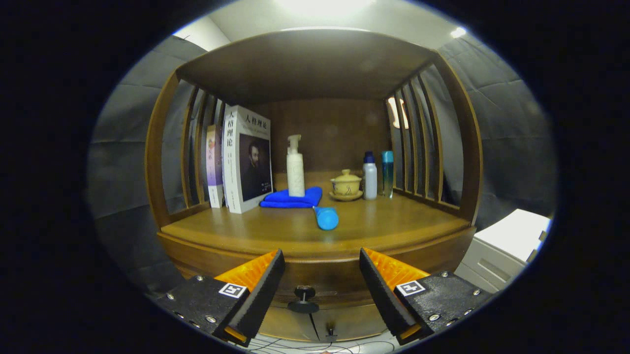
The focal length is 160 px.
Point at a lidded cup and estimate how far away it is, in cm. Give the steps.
Location: (346, 185)
Edges: (332, 185), (360, 185)
Size in pixels = 360 - 332 = 28 px
True size: about 6.9 cm
Distance from the camera = focal length * true size / size in pixels = 160 * 6.9 / 28 = 39.4 cm
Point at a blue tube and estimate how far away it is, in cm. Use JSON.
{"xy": [326, 217], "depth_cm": 22.2}
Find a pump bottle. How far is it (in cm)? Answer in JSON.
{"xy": [295, 167], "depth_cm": 40.5}
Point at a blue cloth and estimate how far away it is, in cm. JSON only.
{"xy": [291, 198], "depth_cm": 36.5}
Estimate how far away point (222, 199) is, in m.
0.361
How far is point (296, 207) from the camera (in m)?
0.353
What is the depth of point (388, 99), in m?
0.433
